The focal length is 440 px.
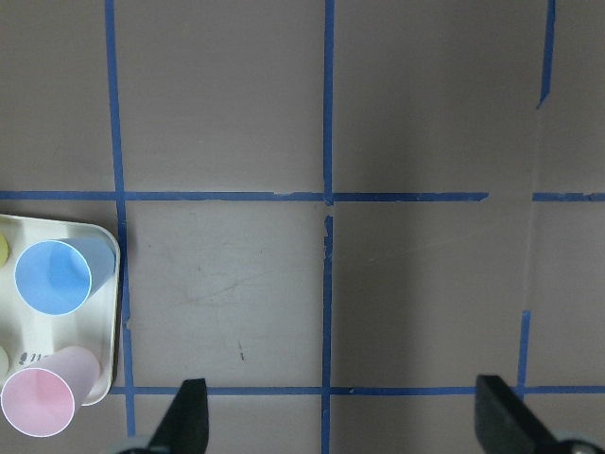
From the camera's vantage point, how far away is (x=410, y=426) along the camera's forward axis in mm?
547

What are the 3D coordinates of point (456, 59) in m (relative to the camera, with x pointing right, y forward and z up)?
(0.168, 0.487, 0.189)

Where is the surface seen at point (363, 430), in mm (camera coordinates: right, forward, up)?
(73, 548, -253)

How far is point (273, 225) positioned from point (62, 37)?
31.1 cm

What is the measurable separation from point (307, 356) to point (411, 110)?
31.4 centimetres

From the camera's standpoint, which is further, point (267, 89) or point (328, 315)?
point (328, 315)

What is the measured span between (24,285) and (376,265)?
37.5cm

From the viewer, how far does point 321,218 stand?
510 mm

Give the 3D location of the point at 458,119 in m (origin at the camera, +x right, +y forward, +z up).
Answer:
(0.173, 0.496, 0.124)

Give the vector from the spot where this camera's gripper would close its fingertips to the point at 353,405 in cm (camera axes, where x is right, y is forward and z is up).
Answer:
(4.7, 38.3, -16.1)

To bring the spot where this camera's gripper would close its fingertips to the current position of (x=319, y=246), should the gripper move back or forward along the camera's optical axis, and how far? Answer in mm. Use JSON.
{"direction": "forward", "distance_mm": 355}

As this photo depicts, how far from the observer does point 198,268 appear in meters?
0.518

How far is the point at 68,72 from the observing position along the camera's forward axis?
0.486m

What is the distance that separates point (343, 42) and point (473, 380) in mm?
430

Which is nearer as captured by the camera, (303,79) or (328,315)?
(303,79)

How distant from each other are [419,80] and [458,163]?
10.3 centimetres

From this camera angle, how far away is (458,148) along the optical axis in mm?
500

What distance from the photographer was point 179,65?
19.11 inches

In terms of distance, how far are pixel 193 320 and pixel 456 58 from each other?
1.401 feet

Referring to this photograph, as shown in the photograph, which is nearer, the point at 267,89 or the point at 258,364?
the point at 267,89

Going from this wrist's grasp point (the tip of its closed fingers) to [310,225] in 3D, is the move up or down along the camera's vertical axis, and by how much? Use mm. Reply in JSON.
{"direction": "up", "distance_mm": 61}

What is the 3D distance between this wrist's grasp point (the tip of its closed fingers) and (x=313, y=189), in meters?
0.360

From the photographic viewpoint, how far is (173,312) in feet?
1.723

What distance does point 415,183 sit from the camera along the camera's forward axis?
50.6 centimetres

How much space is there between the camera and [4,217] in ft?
1.645
